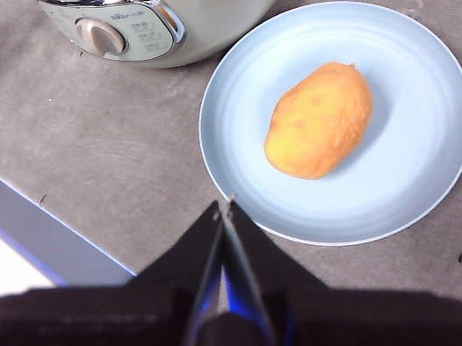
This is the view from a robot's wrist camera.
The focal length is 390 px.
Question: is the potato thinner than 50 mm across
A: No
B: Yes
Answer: A

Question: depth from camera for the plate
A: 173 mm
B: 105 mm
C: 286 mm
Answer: C

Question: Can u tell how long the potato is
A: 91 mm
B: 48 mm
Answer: A

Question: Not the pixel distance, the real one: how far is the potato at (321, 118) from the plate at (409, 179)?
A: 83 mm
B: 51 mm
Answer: A

